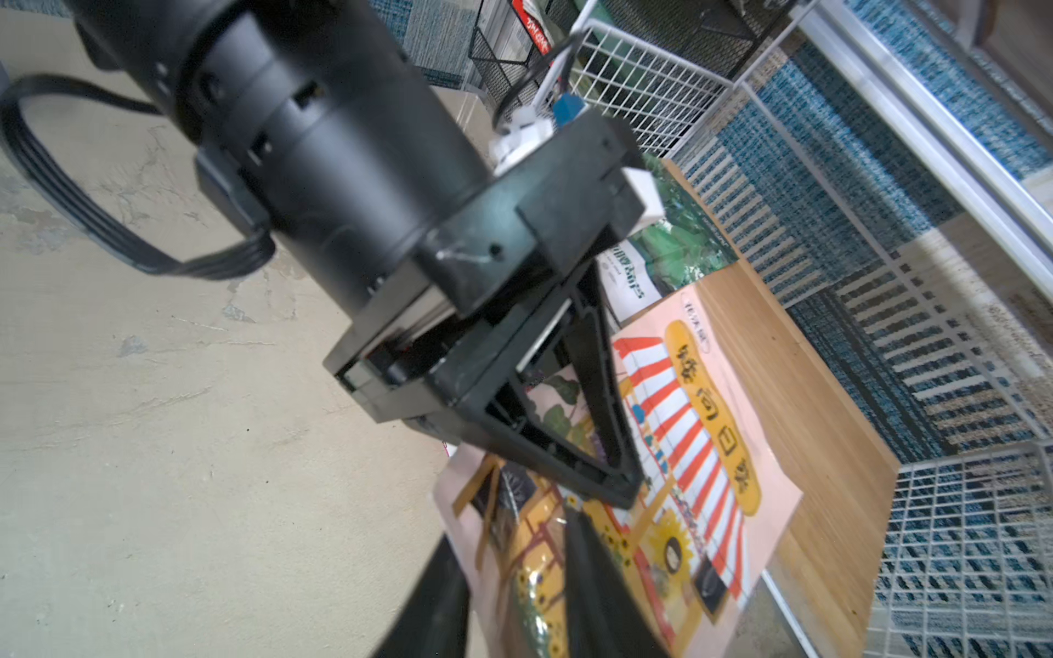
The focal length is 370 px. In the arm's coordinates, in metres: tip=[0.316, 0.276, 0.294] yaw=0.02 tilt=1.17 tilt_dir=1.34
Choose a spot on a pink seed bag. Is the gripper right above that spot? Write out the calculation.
Pink seed bag: pixel (712, 455)
Where the gripper would land: (512, 539)
Offset right in the picture ≈ 0.108 m
Offset up in the picture ≈ 0.042 m
Picture right, in the arm's axes = (cos(yaw), sin(yaw)) = (cos(0.02), sin(0.02)) = (1.000, 0.020)
Picture up, in the arm's axes = (-sin(yaw), cos(yaw)) = (-0.020, 1.000)
Move = offset right × picture right + offset up × picture up = 0.108 × (1.000, 0.020) + 0.042 × (-0.020, 1.000) = (0.107, 0.044) m
Goal = tip + move = (0.316, 0.276) + (0.107, 0.044) = (0.423, 0.320) m
Length of the move = √(0.107² + 0.044²) = 0.116 m
Lined up (within 0.02 m)? 0.116 ≥ 0.02, so no
